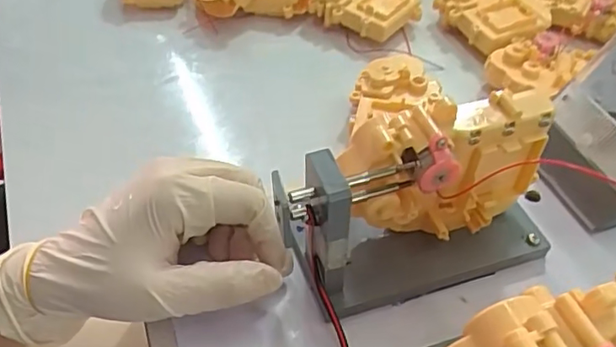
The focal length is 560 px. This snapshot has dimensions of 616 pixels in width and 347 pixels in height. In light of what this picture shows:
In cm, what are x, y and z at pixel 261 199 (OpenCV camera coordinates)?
(-2.2, 1.2, 25.8)

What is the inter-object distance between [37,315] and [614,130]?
0.304 meters

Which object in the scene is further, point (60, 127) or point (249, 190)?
point (60, 127)

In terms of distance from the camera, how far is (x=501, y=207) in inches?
11.36

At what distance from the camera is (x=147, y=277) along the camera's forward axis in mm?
244

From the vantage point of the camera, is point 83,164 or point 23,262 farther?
point 83,164

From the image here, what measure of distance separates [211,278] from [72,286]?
70 mm

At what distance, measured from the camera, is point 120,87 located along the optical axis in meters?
0.504

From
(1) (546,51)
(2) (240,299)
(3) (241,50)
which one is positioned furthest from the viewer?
(3) (241,50)

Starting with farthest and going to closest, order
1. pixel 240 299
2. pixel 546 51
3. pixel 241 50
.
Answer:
pixel 241 50
pixel 546 51
pixel 240 299

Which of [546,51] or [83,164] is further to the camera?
[83,164]

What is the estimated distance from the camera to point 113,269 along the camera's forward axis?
24.8 centimetres

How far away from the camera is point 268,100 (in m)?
0.536

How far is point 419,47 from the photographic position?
557 mm

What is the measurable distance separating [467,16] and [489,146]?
1.014 ft

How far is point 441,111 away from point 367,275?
8.7 cm

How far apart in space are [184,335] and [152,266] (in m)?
0.040

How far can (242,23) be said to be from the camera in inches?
21.80

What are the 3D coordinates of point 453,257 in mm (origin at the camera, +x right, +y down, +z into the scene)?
(71, 42, 284)

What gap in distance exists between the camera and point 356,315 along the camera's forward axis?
0.272 m

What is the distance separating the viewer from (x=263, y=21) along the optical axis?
1.845 ft

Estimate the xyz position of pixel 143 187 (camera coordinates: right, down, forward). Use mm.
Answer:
(-78, 7, 258)

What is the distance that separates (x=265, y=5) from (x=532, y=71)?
0.838 ft
